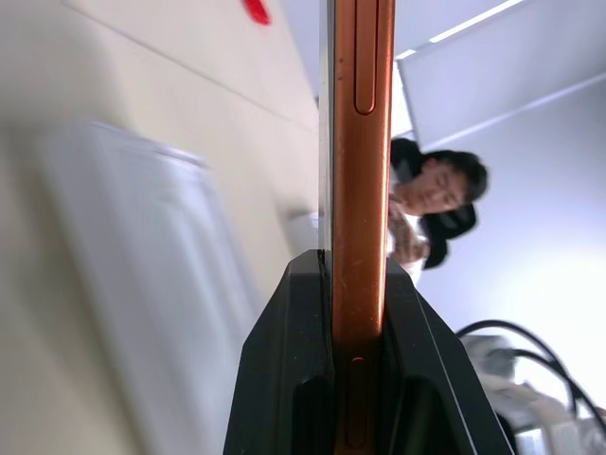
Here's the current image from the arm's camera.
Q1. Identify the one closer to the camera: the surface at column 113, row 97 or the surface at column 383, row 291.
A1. The surface at column 383, row 291

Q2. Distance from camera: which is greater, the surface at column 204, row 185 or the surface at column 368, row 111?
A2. The surface at column 204, row 185

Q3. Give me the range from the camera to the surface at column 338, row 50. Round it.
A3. 6 cm

